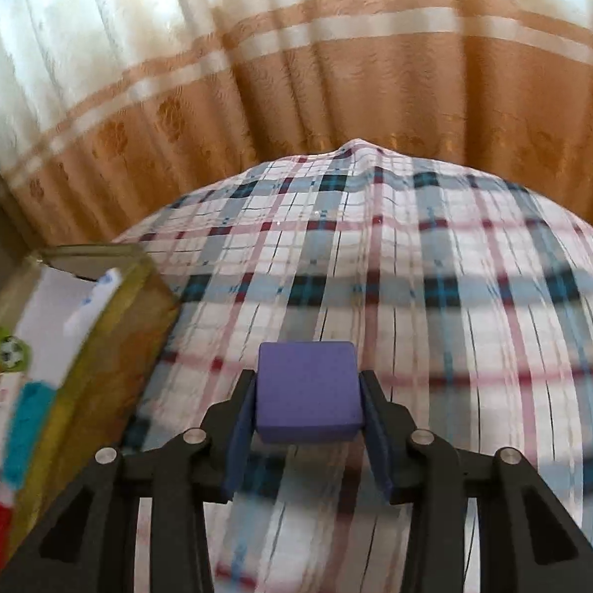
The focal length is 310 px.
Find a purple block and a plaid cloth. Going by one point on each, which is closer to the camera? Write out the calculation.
Purple block: pixel (308, 384), depth ~ 10.9 cm
Plaid cloth: pixel (493, 314), depth ~ 14.4 cm
Depths: 10.9 < 14.4
Answer: purple block
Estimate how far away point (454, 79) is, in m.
0.265
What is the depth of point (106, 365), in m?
0.133
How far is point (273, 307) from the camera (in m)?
0.180
